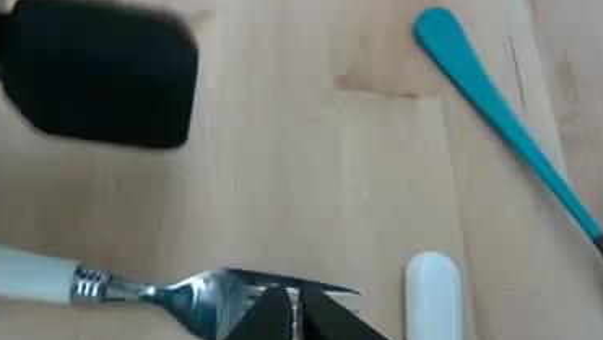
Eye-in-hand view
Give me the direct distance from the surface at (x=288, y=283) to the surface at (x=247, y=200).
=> Taking depth into account, the surface at (x=288, y=283) and the surface at (x=247, y=200) are 3.2 centimeters apart.
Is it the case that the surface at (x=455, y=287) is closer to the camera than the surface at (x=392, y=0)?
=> yes
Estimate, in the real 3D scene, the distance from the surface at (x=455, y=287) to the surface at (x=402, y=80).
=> Going straight from the surface at (x=455, y=287) to the surface at (x=402, y=80) covers 8.6 centimeters.
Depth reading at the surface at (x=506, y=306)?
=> The camera is separated from the surface at (x=506, y=306) by 18.1 centimeters.
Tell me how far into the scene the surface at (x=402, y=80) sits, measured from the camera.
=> The surface at (x=402, y=80) appears at a camera distance of 21.9 centimeters.
